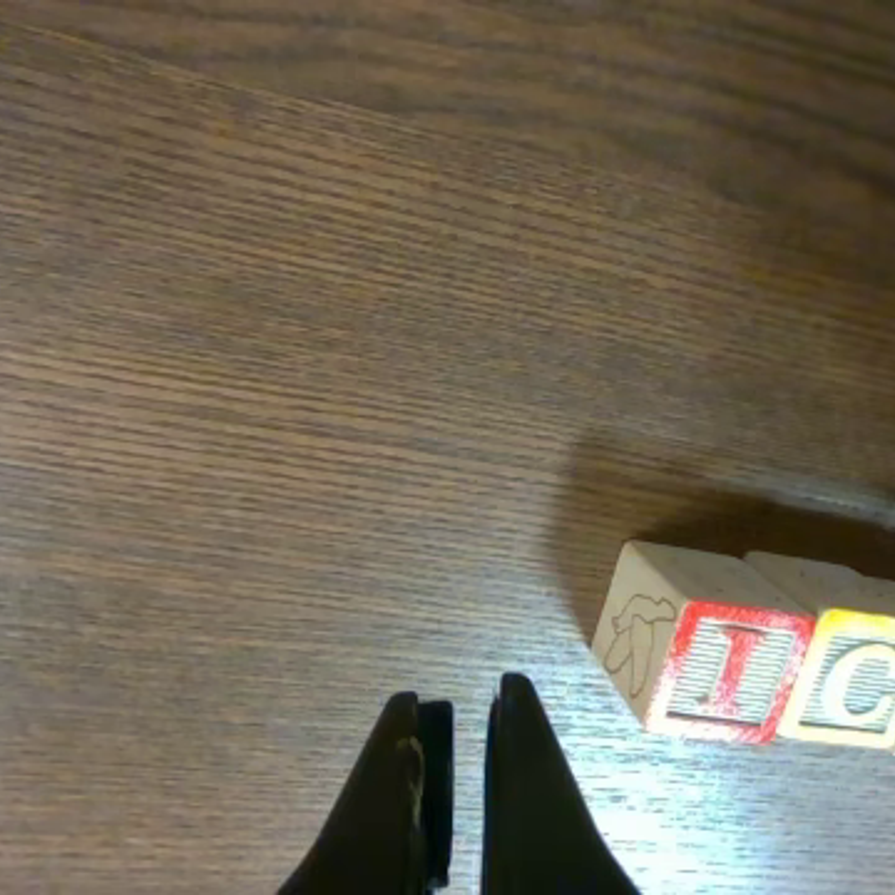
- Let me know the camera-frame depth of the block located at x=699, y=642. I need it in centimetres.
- roughly 15.5 cm
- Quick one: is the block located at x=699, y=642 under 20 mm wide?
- no
